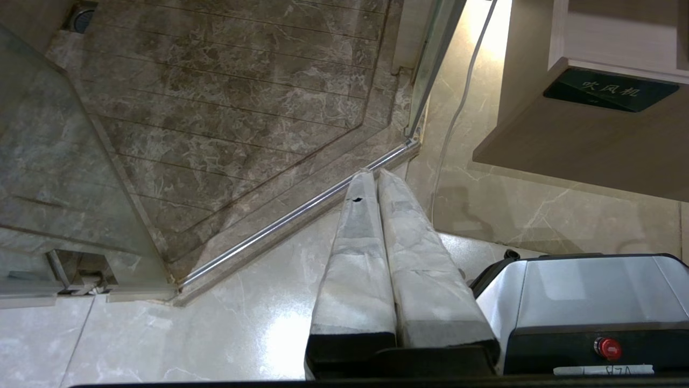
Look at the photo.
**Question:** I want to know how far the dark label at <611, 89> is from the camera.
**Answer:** Roughly 12 in from the viewpoint.

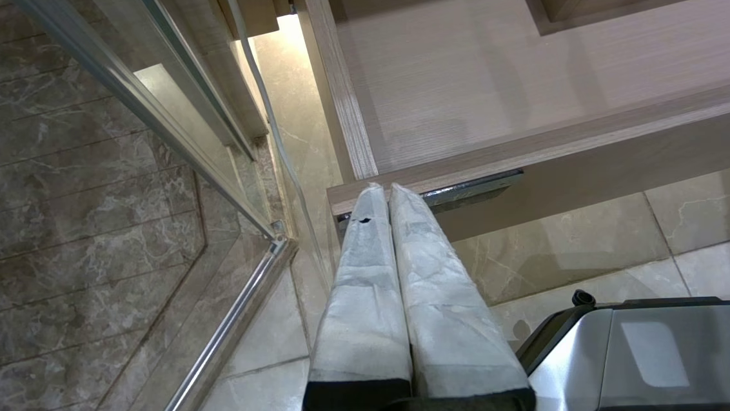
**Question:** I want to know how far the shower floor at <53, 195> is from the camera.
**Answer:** Roughly 24 in from the viewpoint.

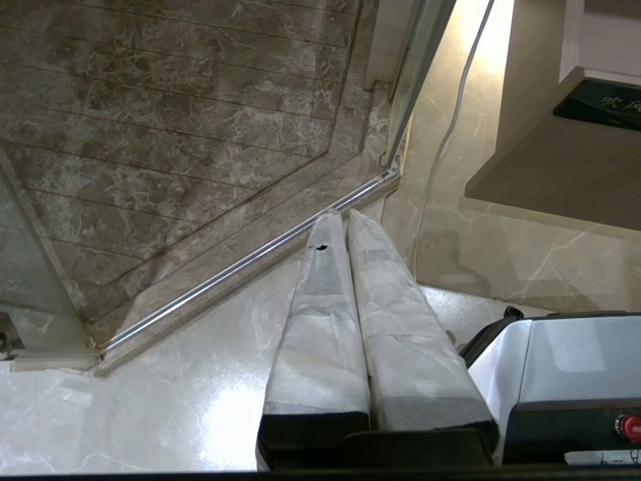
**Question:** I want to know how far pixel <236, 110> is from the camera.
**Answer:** Roughly 29 in from the viewpoint.

